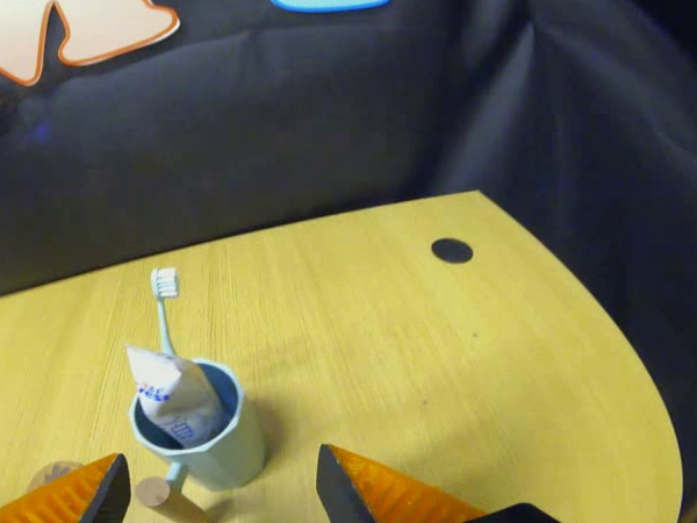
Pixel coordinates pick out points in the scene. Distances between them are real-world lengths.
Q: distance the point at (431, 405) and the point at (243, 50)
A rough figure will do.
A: 0.50 m.
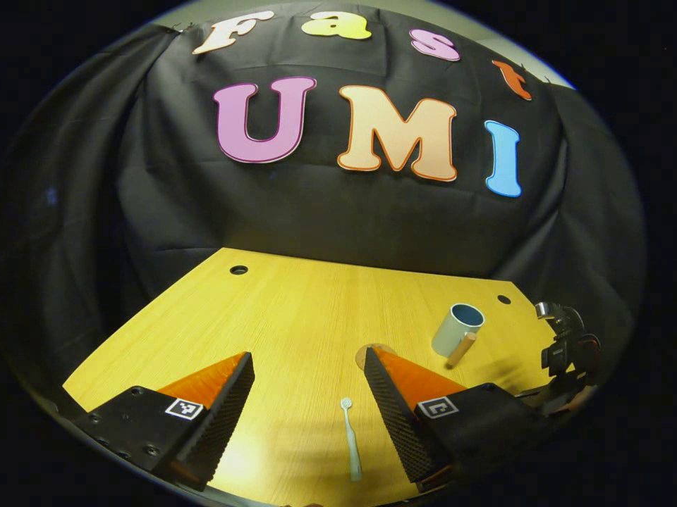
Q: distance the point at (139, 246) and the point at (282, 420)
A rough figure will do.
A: 0.83 m.
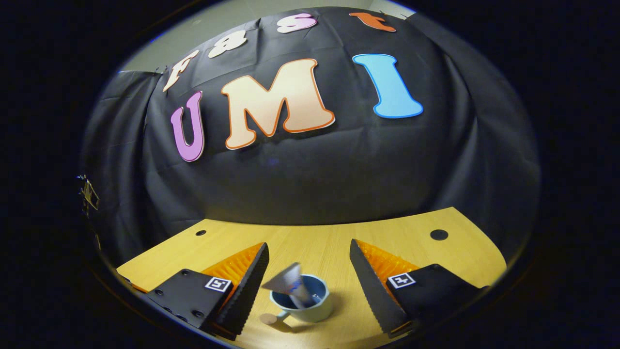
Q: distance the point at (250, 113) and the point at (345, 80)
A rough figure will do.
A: 0.34 m.
